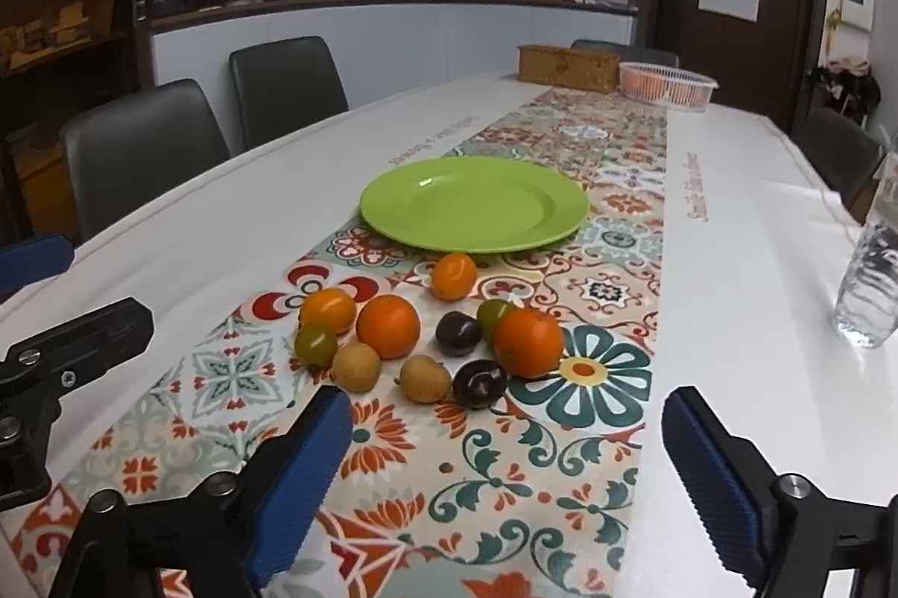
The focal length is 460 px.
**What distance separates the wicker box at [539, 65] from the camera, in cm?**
112.5 centimetres

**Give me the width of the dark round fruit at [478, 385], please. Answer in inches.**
1.1 inches

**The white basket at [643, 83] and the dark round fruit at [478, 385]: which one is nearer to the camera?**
The dark round fruit

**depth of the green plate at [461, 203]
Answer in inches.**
18.1 inches

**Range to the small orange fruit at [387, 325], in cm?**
26.0 centimetres

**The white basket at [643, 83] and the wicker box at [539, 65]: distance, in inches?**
10.8 inches

